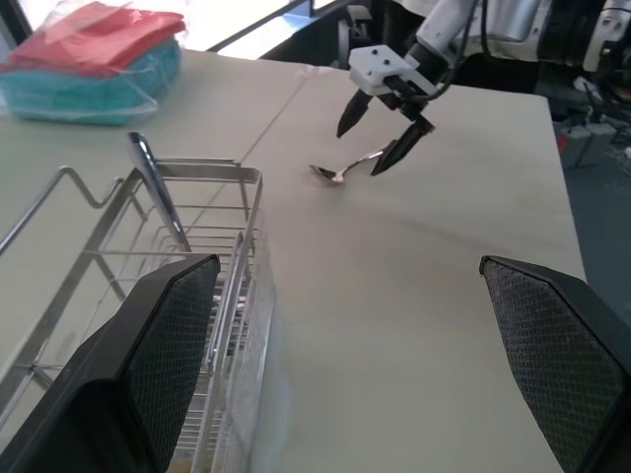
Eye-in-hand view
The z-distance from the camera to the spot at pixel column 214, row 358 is 0.149 metres.
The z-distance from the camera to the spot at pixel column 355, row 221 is 0.398 metres.
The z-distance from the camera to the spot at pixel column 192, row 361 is 0.082 metres.
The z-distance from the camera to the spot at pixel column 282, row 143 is 0.497 metres.
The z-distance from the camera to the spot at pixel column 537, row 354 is 0.077 metres.
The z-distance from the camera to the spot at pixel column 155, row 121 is 0.540 metres.
